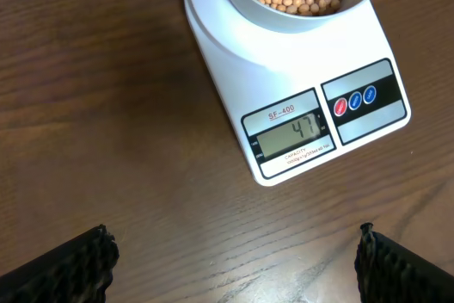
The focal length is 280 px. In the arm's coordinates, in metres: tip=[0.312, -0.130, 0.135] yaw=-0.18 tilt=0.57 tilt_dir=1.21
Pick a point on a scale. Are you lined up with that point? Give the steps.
Scale: pixel (309, 87)
Where the gripper would land: (217, 205)
Error right in the image: about 0.074 m
Error up in the image: about 0.098 m
Image right, in the arm's axes = (cos(yaw), sin(yaw)) = (cos(-0.18), sin(-0.18)) = (0.984, -0.179)
Image up, in the arm's axes = (-sin(yaw), cos(yaw)) = (0.179, 0.984)
Move = error right * image right + error up * image up = 0.074 * (0.984, -0.179) + 0.098 * (0.179, 0.984) = (0.090, 0.083) m
New position = tip + move = (0.312, -0.130) + (0.090, 0.083) = (0.402, -0.047) m
Length of the move = sqrt(0.090^2 + 0.083^2) = 0.122 m
Lined up (within 0.02 m)? 0.122 >= 0.02, so no
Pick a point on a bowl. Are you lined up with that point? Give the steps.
Bowl: pixel (283, 22)
Where the gripper would land: (217, 205)
Error right in the image: about 0.035 m
Error up in the image: about 0.120 m
Image right, in the arm's axes = (cos(yaw), sin(yaw)) = (cos(-0.18), sin(-0.18)) = (0.984, -0.179)
Image up, in the arm's axes = (-sin(yaw), cos(yaw)) = (0.179, 0.984)
Move = error right * image right + error up * image up = 0.035 * (0.984, -0.179) + 0.120 * (0.179, 0.984) = (0.056, 0.112) m
New position = tip + move = (0.312, -0.130) + (0.056, 0.112) = (0.368, -0.018) m
Length of the move = sqrt(0.056^2 + 0.112^2) = 0.125 m
Lined up (within 0.02 m)? 0.125 >= 0.02, so no
